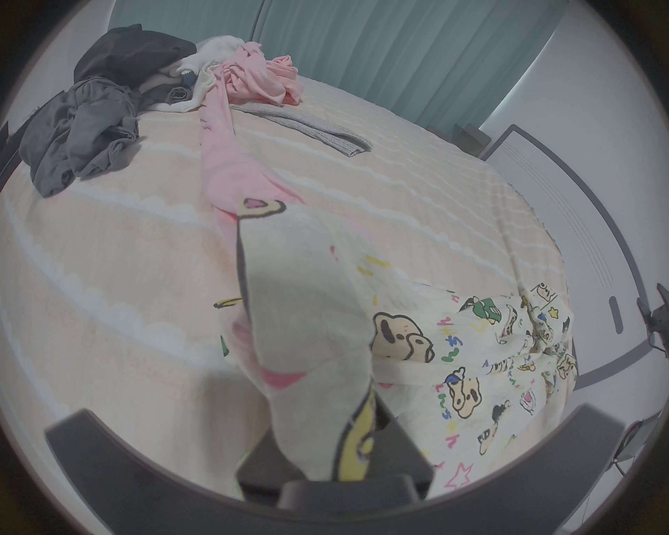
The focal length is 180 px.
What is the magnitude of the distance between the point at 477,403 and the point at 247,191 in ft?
0.78

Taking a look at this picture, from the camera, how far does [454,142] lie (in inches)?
44.59

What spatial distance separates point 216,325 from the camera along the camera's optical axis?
0.264ft

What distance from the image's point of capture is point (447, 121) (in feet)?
3.47

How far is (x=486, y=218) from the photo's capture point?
14.43 inches

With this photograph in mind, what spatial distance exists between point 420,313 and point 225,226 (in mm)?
146

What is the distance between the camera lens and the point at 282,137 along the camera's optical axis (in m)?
0.20

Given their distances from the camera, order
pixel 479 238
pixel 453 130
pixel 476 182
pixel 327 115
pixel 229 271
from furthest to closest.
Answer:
1. pixel 453 130
2. pixel 476 182
3. pixel 327 115
4. pixel 479 238
5. pixel 229 271

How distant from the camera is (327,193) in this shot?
0.531 ft

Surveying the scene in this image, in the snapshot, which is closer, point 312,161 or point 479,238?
point 312,161

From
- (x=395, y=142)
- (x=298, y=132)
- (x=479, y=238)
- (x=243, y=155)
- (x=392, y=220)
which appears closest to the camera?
(x=243, y=155)

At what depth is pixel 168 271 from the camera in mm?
81

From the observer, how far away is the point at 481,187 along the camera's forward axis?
1.671 feet

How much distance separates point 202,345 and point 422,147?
70.3 centimetres

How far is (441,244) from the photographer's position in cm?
19.6

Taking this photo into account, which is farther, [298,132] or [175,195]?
[298,132]

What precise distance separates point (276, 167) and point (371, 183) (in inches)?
4.38

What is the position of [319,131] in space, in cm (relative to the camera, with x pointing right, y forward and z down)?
(-2.2, 22.8, -20.2)

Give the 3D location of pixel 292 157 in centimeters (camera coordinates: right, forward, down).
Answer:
(-4.6, 17.6, -12.0)

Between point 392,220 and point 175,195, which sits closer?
point 175,195

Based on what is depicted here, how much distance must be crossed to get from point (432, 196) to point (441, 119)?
1.51 metres

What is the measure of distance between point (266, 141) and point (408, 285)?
219 mm

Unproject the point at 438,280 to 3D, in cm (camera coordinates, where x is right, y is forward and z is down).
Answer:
(10.1, 15.9, 1.3)
